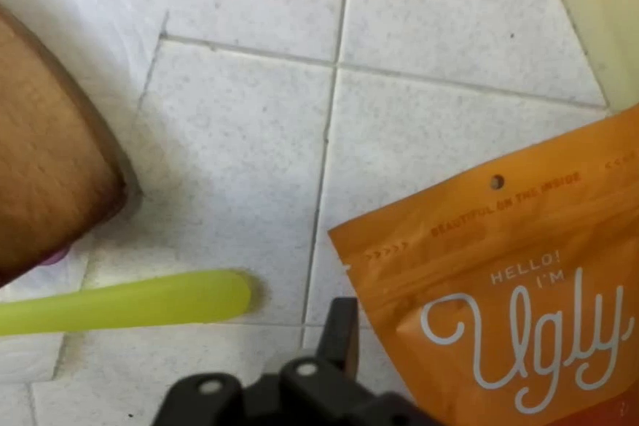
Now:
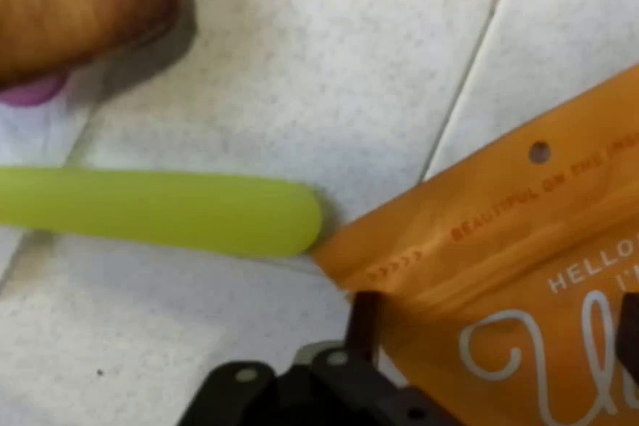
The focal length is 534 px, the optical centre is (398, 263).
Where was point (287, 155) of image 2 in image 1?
[218, 253]
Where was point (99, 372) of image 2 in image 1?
[130, 415]
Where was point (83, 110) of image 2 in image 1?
[85, 254]
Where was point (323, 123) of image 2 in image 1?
[236, 229]
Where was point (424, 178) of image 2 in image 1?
[314, 249]
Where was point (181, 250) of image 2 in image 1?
[165, 325]
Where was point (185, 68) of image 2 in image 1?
[141, 216]
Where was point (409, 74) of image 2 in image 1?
[282, 189]
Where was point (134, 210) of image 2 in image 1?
[128, 307]
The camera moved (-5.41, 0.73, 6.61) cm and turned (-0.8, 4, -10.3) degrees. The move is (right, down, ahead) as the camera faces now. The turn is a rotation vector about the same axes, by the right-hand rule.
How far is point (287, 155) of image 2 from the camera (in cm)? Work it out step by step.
Same point in image 1: (218, 253)
Lens distortion: small
Without the rotation = (218, 253) rotated by (0.8, -4, 10.3) degrees = (181, 209)
Parallax in x = 181 - 287 = -106 px
Pixels from centre = 181 - 398 = -217 px
Depth = (focal length × move right - pixels from centre × move ahead) / parallax = (534 × (-5.41) - (-217) × 6.61) / (-106) = (-2888.94 - (-1434.37)) / (-106) = -1454.57 / (-106) = 13.7 cm
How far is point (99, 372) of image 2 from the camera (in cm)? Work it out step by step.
Same point in image 1: (130, 415)
Lens distortion: small
Without the rotation = (130, 415) rotated by (0.8, -4, 10.3) degrees = (59, 357)
Parallax in x = 59 - 99 = -40 px
Pixels from centre = 59 - 398 = -339 px
Depth = (focal length × move right - pixels from centre × move ahead) / parallax = (534 × (-5.41) - (-339) × 6.61) / (-40) = (-2888.94 - (-2240.79)) / (-40) = -648.15 / (-40) = 16.2 cm
